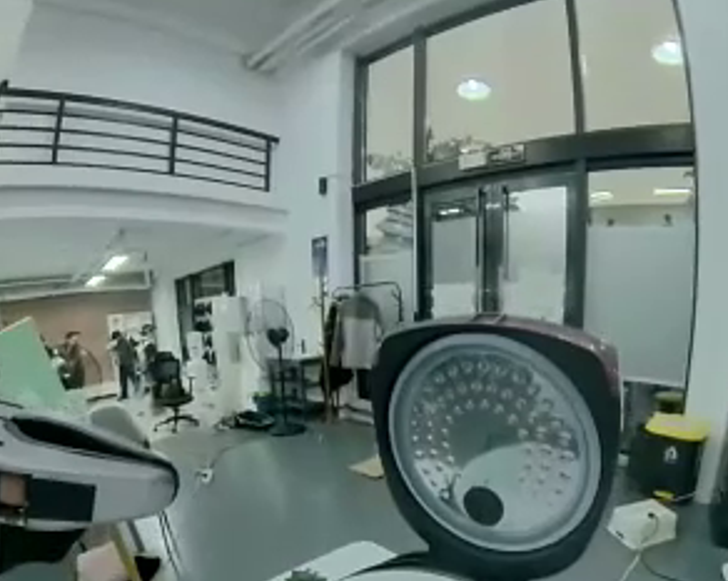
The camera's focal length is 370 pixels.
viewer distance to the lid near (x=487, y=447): 33 cm
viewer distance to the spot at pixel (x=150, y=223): 406 cm
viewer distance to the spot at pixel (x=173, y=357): 547 cm
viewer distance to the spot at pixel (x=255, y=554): 170 cm
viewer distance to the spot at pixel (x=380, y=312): 392 cm
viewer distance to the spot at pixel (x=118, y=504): 13 cm
